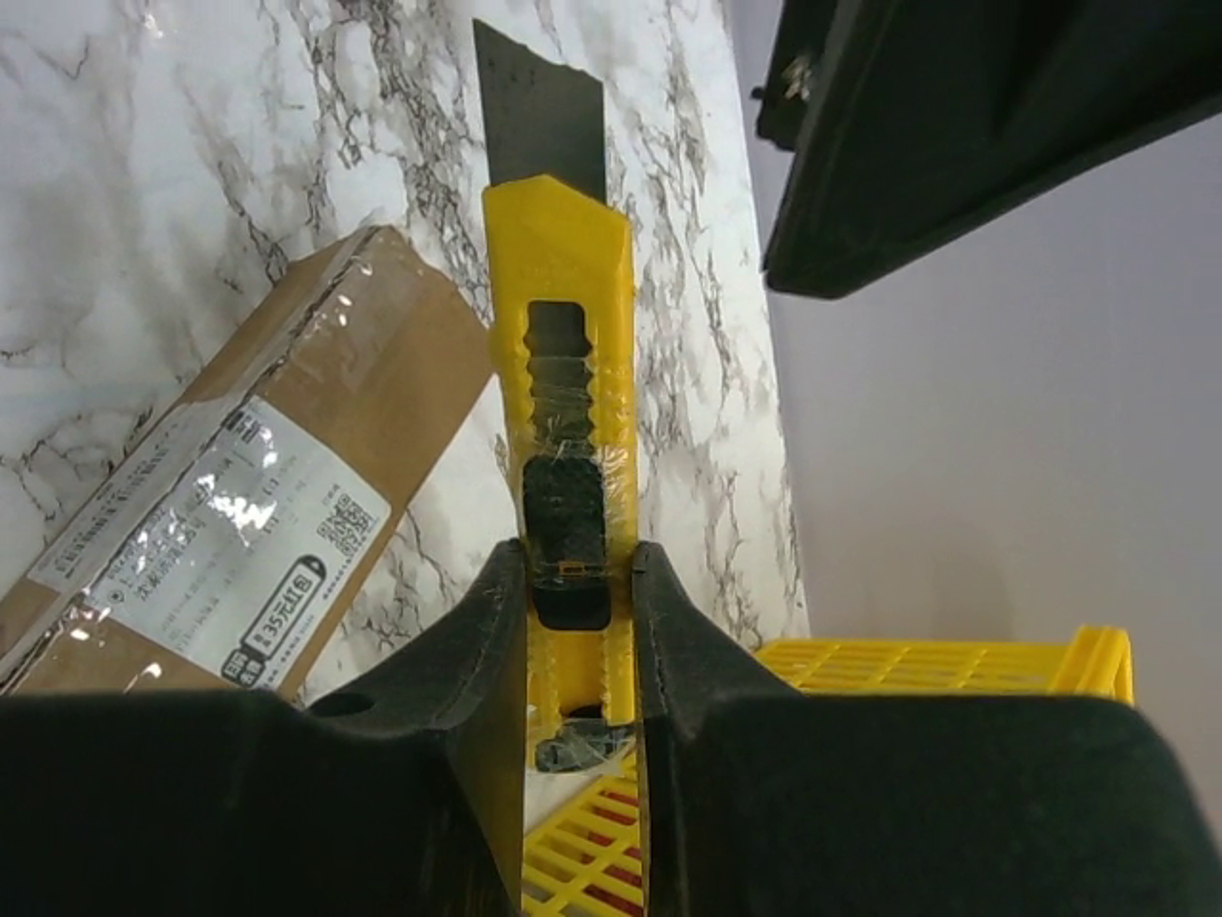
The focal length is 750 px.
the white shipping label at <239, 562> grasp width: 6.2 cm
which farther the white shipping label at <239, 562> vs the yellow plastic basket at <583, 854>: The yellow plastic basket
